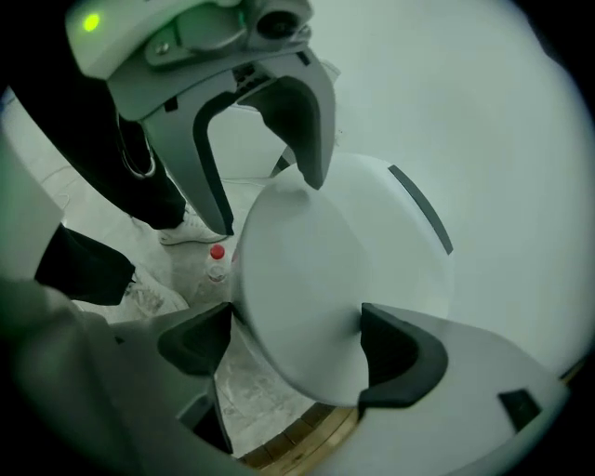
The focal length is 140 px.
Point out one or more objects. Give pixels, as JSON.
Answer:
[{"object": "red-capped bottle", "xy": [217, 260]}, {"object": "lid", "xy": [325, 280]}]

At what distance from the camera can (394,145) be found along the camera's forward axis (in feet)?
1.487

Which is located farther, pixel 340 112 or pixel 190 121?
pixel 340 112

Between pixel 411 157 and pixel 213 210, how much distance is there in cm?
68.1

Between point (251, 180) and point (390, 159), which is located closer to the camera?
point (390, 159)

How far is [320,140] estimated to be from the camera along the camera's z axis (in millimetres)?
94

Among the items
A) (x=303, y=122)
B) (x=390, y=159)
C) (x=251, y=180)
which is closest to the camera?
(x=303, y=122)

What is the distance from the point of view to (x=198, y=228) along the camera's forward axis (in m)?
0.443

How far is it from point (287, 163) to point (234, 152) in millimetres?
422

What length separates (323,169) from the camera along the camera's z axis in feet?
0.367

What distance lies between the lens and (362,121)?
0.507 m

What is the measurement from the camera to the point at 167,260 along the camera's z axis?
0.400 m

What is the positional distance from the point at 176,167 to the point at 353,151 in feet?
2.410

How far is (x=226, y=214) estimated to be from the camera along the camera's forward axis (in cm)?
8.8

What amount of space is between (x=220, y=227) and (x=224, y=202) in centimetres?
1.8

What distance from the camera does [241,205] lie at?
66.7cm

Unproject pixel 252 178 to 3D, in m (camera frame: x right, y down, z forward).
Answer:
(-0.267, -0.345, 0.796)

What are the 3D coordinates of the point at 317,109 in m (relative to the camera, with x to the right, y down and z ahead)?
(0.014, -0.087, 0.077)
